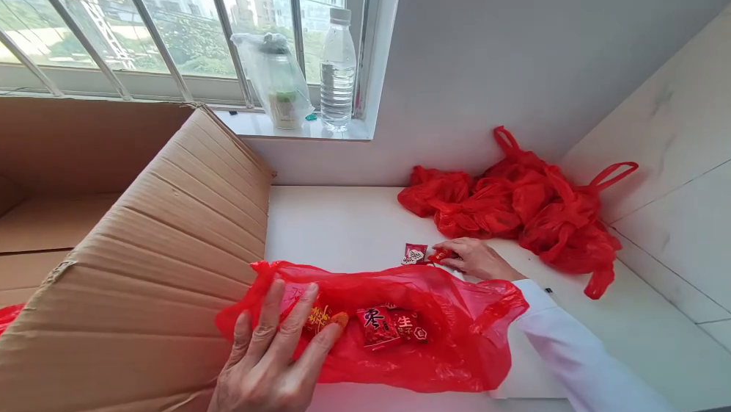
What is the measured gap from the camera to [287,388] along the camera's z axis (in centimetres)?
12.9

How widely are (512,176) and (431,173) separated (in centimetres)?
20.9

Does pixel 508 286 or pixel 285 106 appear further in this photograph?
pixel 285 106

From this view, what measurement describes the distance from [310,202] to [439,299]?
1.285ft

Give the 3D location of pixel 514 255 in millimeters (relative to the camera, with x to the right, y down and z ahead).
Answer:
(313, 139, 482)

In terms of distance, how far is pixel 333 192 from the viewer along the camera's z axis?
574mm

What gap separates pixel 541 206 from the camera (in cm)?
51.3

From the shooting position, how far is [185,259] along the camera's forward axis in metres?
0.208

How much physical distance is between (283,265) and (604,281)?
21.73 inches

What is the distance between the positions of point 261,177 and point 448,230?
1.336 ft

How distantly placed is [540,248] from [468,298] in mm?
320

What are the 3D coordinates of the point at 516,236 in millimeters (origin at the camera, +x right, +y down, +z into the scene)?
(331, 92, 510)

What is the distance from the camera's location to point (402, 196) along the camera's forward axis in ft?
1.837

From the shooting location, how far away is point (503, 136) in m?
0.554

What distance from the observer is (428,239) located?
64.9cm

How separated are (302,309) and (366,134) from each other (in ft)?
1.613

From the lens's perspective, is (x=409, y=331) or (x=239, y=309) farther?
(x=409, y=331)

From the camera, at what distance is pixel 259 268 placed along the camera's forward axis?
159 millimetres

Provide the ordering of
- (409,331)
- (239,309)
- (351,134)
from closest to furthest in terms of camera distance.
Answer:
1. (239,309)
2. (409,331)
3. (351,134)

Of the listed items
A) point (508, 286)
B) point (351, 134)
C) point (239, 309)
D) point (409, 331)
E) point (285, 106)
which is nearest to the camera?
point (239, 309)

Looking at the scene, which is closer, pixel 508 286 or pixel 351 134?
pixel 508 286

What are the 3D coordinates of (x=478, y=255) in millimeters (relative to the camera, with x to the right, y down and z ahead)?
(179, 106, 362)

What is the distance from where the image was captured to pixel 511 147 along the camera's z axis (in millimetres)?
570
